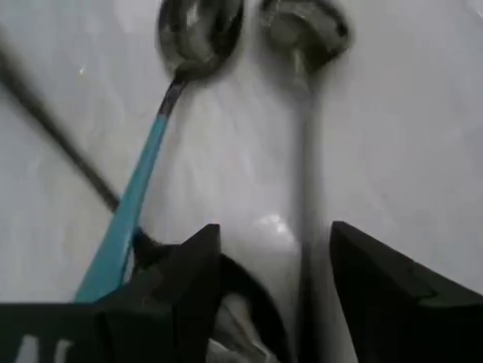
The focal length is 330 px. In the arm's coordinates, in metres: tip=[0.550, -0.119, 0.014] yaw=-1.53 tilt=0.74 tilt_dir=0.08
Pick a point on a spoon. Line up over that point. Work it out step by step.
Spoon: at (199, 23)
Going straight down, the gripper lands at: (268, 245)
Gap right in the picture: about -0.026 m
Gap up in the picture: about 0.087 m
Picture right, in the arm's axes = (cos(yaw), sin(yaw)) = (cos(-1.53), sin(-1.53)) = (0.041, -0.999)
Picture up, in the arm's axes = (-sin(yaw), cos(yaw)) = (0.999, 0.041)
Move = gap right * picture right + gap up * picture up = -0.026 * (0.041, -0.999) + 0.087 * (0.999, 0.041) = (0.086, 0.030) m
Target = tip + move = (0.550, -0.119) + (0.086, 0.030) = (0.636, -0.089) m
Distance to move = sqrt(0.086^2 + 0.030^2) = 0.091 m
Lined up before moving (within 0.02 m)? 0.091 >= 0.02, so no
